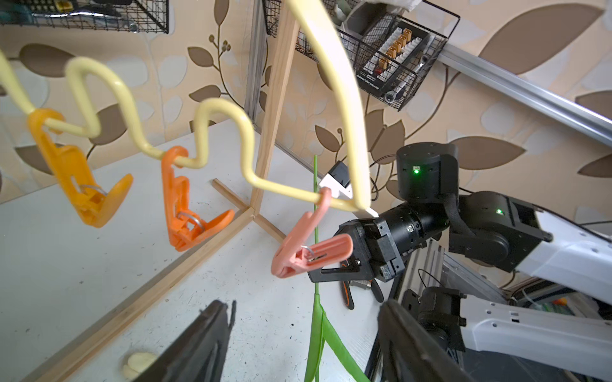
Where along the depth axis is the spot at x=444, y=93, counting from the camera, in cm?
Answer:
49.6
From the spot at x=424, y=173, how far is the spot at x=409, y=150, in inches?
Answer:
1.3
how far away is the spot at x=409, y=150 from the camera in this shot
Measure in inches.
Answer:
10.6
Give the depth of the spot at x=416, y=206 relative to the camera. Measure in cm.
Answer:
29.1
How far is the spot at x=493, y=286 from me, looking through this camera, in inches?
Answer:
24.5
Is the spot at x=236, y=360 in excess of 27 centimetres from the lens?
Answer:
Yes
